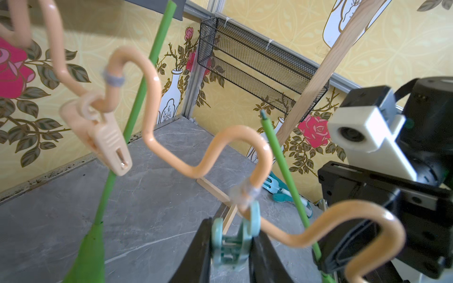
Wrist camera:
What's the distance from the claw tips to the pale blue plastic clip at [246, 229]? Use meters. 0.021
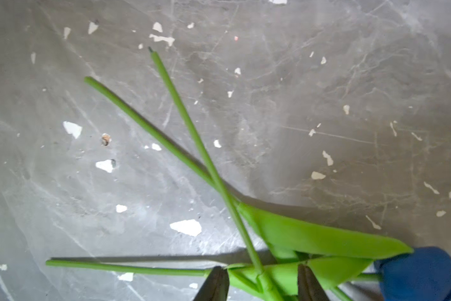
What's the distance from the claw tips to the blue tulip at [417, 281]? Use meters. 0.092
